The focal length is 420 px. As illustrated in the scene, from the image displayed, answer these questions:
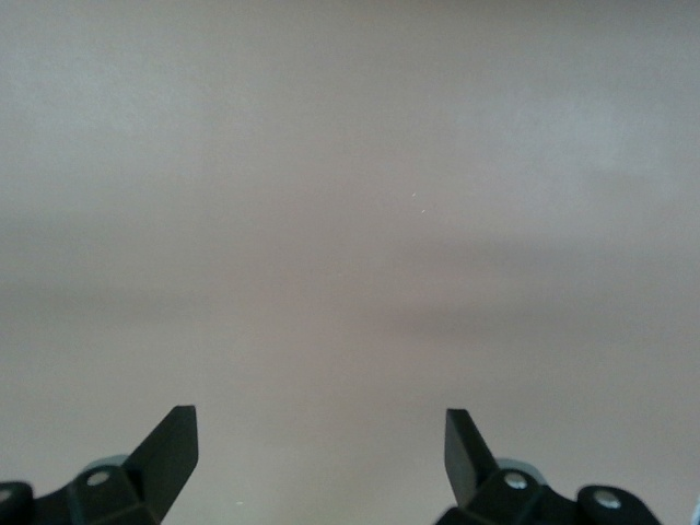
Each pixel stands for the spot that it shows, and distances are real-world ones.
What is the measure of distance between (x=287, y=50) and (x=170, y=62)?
126mm

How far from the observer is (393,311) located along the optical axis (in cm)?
53.5

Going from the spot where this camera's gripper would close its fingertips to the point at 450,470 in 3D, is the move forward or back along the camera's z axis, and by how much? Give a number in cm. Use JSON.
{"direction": "back", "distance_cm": 2.3}

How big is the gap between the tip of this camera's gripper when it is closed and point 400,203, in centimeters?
37.1

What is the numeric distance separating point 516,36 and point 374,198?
23.9 centimetres

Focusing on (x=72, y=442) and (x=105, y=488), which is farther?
(x=72, y=442)

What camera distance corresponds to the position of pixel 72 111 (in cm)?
45.4

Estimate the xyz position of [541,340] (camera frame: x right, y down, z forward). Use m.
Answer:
(0.252, 0.102, 0.561)

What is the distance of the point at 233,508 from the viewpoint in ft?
1.930

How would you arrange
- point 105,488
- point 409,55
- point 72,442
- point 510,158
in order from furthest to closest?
point 72,442 → point 510,158 → point 409,55 → point 105,488

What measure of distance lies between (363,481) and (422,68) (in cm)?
54.3

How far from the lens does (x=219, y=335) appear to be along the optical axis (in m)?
0.526

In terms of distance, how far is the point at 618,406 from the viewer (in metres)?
0.594

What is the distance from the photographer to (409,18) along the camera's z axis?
0.457 m

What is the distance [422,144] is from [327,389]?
330mm

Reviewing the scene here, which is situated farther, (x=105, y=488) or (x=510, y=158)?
(x=510, y=158)

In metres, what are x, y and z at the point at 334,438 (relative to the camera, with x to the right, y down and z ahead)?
(-0.025, 0.236, 0.572)

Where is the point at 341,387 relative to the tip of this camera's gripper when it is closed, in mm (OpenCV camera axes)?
(-4, 102, 392)

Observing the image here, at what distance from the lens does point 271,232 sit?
50.1cm

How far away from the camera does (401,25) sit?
1.504ft

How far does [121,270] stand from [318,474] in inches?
14.69

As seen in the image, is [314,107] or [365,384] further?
[365,384]

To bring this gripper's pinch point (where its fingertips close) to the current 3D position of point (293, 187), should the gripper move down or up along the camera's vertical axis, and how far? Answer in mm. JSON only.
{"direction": "up", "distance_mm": 148}

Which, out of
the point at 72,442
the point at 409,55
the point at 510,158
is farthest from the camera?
the point at 72,442

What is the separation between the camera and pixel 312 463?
22.81 inches

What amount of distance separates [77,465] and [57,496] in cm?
57.5

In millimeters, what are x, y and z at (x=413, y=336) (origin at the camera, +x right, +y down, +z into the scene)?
(79, 93, 545)
